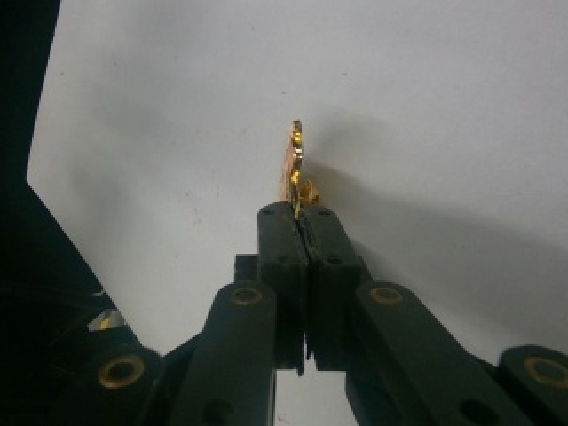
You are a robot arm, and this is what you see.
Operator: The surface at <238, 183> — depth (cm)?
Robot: 14.9 cm
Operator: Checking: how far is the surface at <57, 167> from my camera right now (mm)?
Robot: 287 mm
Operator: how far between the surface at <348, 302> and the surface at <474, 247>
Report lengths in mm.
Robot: 38 mm
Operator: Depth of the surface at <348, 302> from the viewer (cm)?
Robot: 7.5 cm
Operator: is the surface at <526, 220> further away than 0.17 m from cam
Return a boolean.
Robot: False
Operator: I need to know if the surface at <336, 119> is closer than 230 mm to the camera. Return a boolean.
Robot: True
